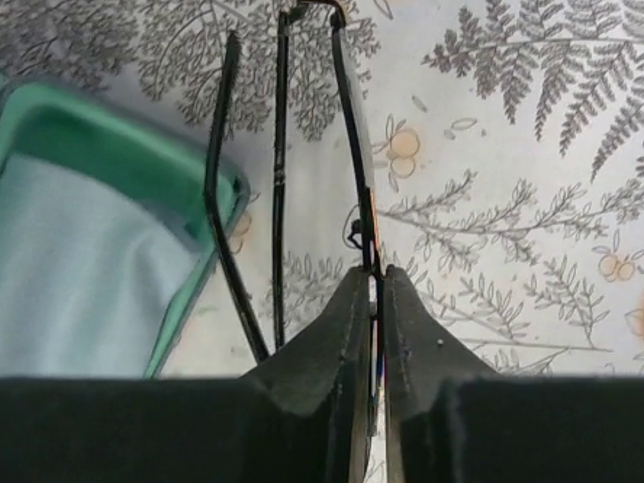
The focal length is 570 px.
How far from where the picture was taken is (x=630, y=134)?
0.667 feet

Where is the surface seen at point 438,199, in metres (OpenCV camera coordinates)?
(0.041, -0.015, 0.197)

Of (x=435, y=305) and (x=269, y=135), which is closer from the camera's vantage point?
(x=269, y=135)

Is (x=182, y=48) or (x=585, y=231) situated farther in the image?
(x=585, y=231)

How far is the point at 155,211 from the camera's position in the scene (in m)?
0.159

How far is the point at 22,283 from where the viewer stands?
157 mm

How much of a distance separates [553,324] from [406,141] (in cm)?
10.4

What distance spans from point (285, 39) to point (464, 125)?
6.7 centimetres

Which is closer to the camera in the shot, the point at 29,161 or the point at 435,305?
the point at 29,161

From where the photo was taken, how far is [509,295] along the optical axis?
0.716ft

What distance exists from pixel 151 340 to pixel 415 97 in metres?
0.111

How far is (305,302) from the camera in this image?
202 millimetres

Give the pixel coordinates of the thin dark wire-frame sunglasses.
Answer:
(279, 145)

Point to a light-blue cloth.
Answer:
(55,277)

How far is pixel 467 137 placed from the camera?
191mm

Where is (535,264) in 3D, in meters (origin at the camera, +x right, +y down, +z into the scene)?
(0.084, 0.009, 0.216)

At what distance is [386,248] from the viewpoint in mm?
200

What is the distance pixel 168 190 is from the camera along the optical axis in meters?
0.164

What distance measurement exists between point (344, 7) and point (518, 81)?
0.215 ft
